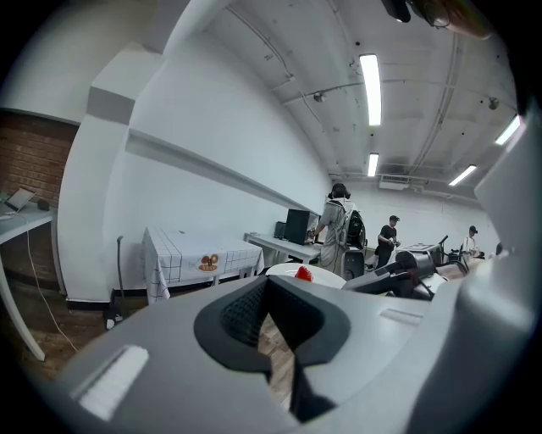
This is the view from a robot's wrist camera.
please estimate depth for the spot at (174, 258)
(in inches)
19.6 in
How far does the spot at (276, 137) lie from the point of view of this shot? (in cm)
175.8 cm
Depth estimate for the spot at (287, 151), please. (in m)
2.005 m
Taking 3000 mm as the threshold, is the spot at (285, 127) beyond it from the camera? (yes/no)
no
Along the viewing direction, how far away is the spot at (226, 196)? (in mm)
1403 mm
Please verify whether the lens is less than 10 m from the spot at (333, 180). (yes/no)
yes
